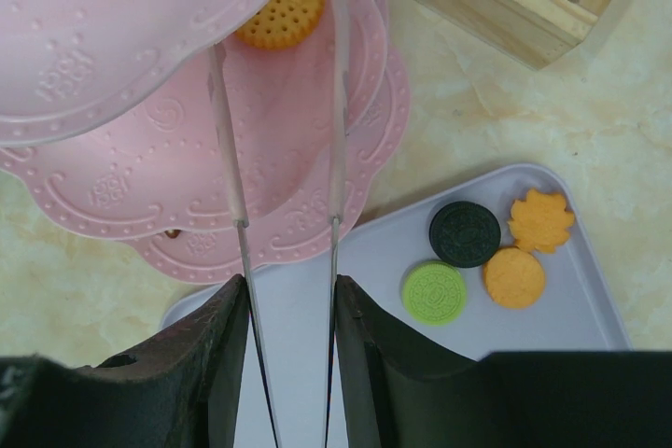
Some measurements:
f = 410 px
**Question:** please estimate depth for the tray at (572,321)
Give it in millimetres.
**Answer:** Around 283 mm.

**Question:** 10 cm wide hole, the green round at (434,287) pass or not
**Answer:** Yes

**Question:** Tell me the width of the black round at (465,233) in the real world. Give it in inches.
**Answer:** I'd estimate 2 in.

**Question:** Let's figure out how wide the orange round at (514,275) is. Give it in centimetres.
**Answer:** It's about 4 cm across.

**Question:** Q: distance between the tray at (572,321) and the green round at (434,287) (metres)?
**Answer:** That's roughly 0.10 m.

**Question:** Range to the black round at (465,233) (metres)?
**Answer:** Maybe 0.27 m.

